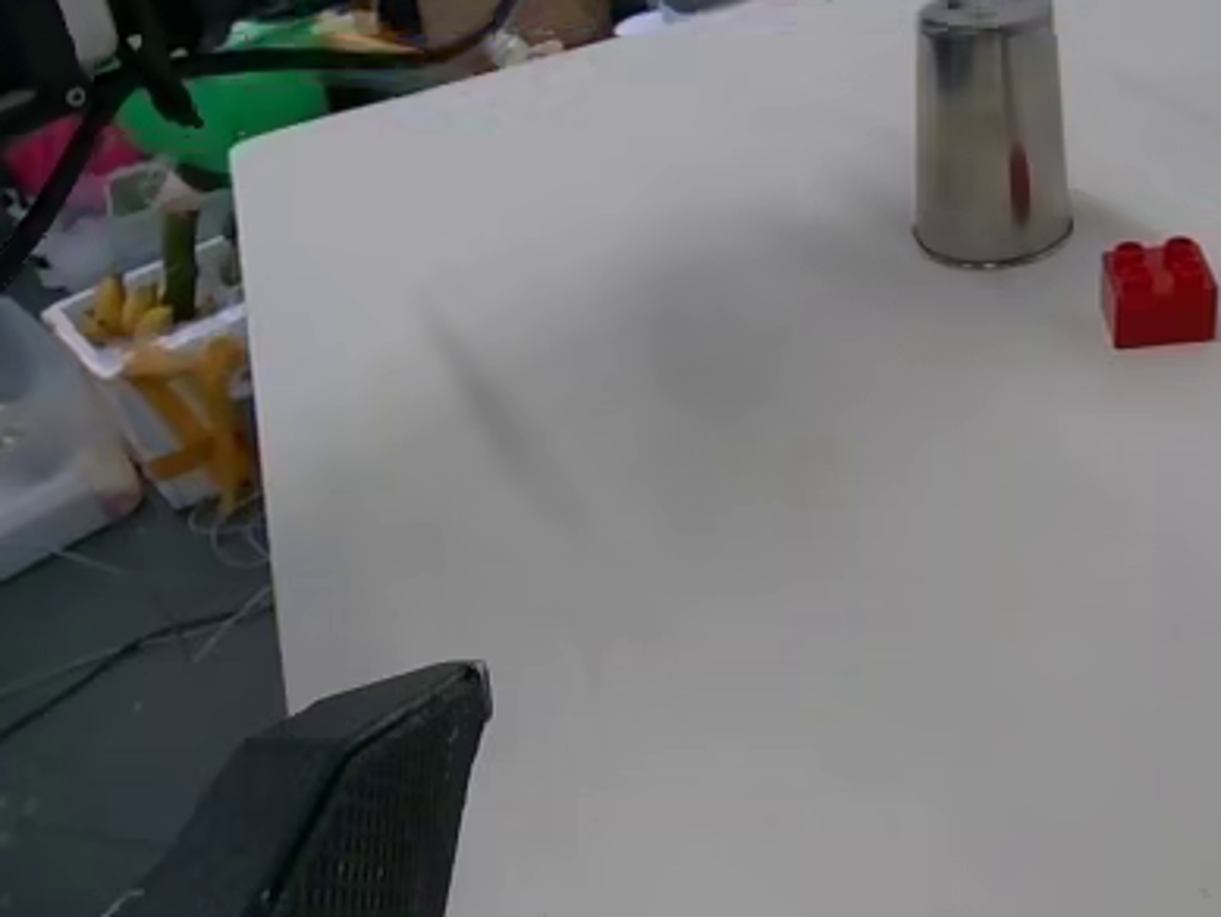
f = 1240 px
Query: For a 2 cm opening, is the red block narrow enough?
Result: No
Query: What's the z-distance of the red block from the camera?
Result: Roughly 36.7 cm from the viewpoint.
